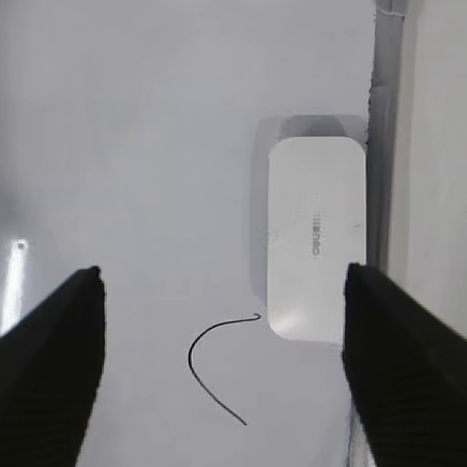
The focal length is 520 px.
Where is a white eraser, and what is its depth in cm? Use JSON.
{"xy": [317, 172], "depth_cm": 34.0}
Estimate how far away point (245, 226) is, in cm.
36.8
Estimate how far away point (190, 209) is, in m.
0.377
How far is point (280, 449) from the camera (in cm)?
35.2
